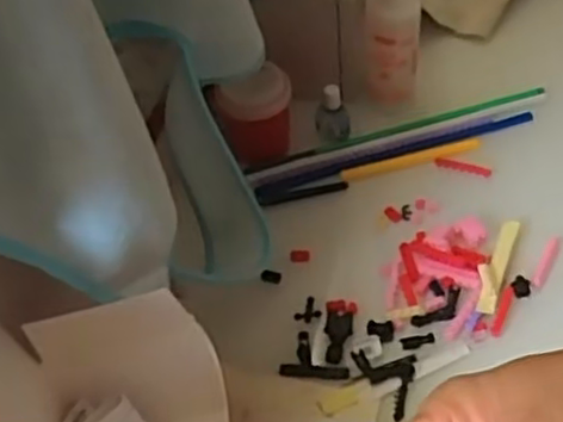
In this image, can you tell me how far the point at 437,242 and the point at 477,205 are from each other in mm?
63

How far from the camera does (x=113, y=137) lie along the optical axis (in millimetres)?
399

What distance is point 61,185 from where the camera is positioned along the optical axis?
406 millimetres

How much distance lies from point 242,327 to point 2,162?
0.252 m

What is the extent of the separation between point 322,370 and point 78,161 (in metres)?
0.248

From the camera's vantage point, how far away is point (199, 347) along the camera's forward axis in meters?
0.499

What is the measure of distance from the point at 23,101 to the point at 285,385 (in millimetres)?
282

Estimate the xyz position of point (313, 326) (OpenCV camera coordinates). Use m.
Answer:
(0.025, 0.083, 0.590)

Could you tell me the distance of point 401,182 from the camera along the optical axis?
2.212 feet

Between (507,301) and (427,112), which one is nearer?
(507,301)

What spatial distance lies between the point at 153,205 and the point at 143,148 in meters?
0.038

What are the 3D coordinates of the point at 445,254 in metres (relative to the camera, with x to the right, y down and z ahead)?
(0.127, 0.034, 0.613)

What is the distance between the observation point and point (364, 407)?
54.9 centimetres

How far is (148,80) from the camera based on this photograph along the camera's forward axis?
67.0cm

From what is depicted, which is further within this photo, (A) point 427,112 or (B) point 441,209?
(A) point 427,112

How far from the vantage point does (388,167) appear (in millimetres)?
687

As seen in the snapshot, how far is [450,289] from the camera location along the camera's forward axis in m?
0.600

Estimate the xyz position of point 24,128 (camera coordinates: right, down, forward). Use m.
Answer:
(-0.109, -0.036, 0.376)

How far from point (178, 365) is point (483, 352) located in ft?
0.699

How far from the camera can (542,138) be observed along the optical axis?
0.699 meters
